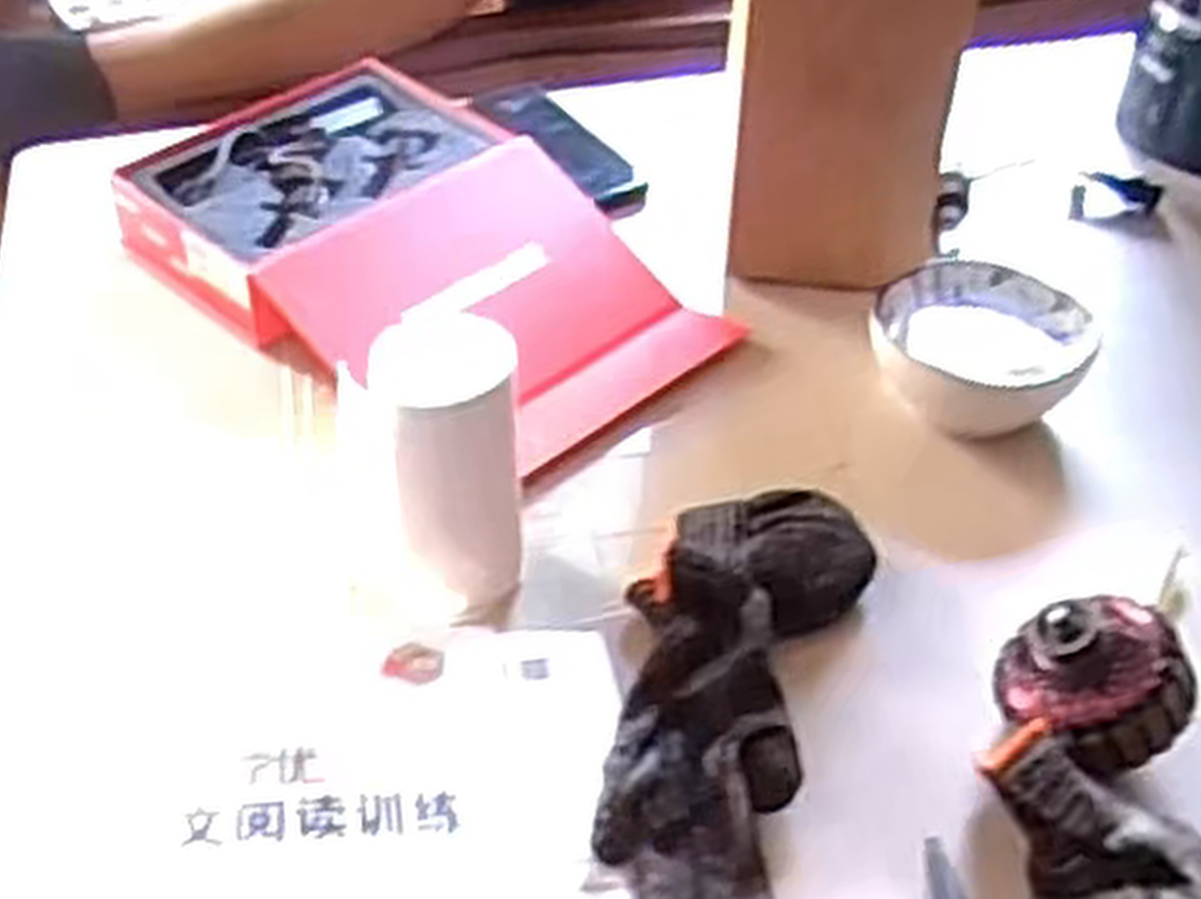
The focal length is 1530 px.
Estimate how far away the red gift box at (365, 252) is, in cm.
88.5
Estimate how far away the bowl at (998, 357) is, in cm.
83.0
